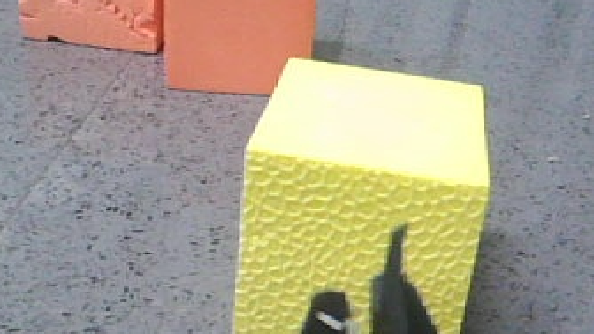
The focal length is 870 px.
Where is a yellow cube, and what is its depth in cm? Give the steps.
Pixel: (357, 152)
Opposite edges: (243, 197), (482, 215)
Size in the image = sqrt((482 - 243)^2 + (215 - 197)^2) = 240 px
True size: about 5.9 cm
Distance = focal length * true size / size in the image = 870 * 5.9 / 240 = 21.4 cm
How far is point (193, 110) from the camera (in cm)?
35.9
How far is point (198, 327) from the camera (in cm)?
24.1
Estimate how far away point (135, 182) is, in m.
0.304
